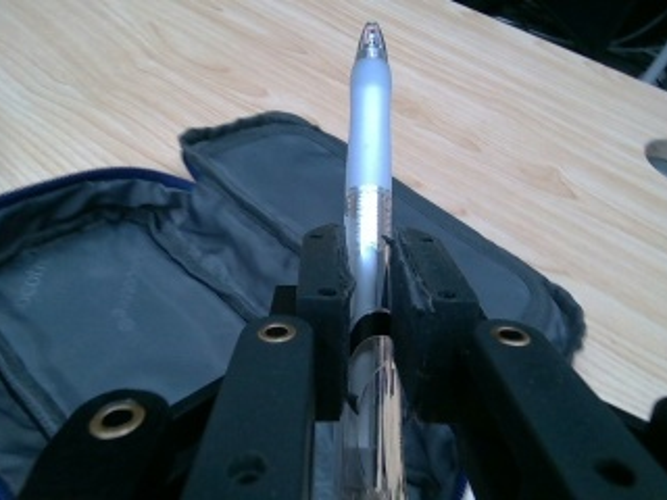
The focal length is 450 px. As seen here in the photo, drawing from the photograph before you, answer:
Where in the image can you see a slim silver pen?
(367, 157)

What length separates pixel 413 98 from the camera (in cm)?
33.4

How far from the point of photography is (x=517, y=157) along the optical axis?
30.3 cm

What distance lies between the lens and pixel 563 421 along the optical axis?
0.06 meters

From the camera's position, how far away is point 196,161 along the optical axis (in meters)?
0.23

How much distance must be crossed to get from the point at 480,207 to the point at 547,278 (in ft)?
0.18

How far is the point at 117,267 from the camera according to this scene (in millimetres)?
218

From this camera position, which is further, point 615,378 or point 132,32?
point 132,32

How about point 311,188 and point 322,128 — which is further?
point 322,128

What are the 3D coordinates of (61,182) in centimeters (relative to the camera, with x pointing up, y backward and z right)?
(3.2, -21.2, -12.9)

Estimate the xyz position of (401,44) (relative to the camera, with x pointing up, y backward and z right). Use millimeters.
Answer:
(172, -378, 57)

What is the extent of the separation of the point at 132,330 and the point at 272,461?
0.567ft

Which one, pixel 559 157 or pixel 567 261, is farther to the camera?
pixel 559 157

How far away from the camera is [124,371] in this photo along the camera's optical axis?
0.621ft

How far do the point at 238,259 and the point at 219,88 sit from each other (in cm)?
16.5

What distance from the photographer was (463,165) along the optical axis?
0.963 ft

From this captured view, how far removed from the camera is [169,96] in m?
0.32

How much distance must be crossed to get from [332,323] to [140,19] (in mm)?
394
